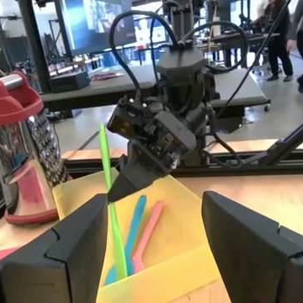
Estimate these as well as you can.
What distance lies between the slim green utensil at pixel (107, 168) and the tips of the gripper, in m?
0.248 m
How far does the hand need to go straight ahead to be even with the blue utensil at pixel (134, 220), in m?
0.283 m
